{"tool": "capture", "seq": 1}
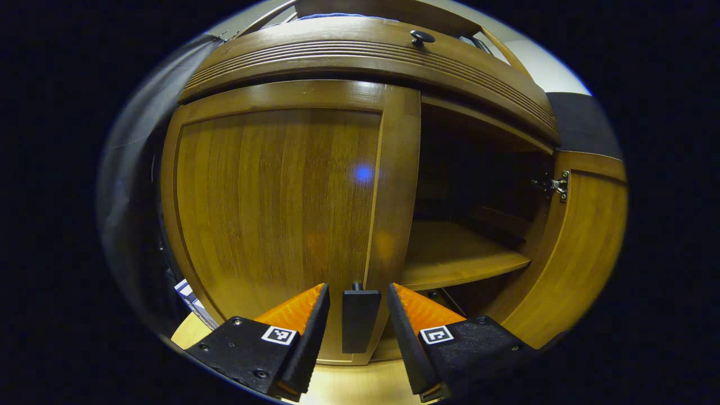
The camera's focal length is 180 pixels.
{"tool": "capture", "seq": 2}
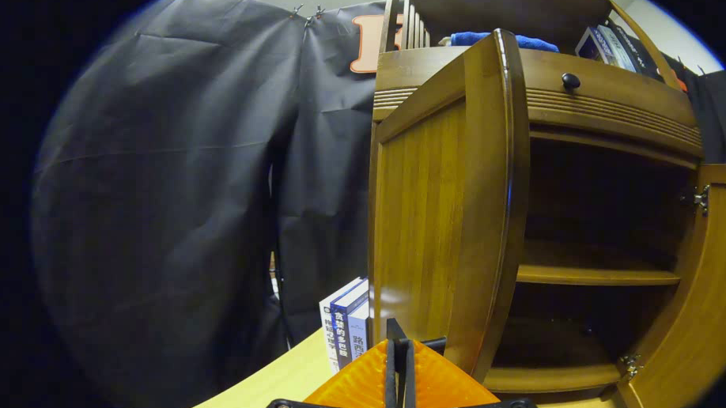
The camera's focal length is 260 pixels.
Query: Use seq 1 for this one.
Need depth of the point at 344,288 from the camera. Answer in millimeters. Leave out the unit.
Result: 162
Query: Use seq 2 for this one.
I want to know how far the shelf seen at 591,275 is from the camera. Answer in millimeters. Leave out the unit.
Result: 230
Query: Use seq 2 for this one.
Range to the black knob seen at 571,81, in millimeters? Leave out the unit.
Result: 201
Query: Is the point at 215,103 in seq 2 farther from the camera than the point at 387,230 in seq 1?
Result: Yes
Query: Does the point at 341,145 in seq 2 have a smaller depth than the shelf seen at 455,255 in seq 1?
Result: No
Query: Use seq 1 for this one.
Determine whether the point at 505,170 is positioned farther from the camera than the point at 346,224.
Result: Yes
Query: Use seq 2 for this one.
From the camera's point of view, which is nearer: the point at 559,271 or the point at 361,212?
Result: point at 559,271
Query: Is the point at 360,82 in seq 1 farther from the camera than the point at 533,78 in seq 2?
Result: No
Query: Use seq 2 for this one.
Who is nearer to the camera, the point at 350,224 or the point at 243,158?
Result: point at 243,158
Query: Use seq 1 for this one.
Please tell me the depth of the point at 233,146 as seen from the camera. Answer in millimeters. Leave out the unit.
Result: 118
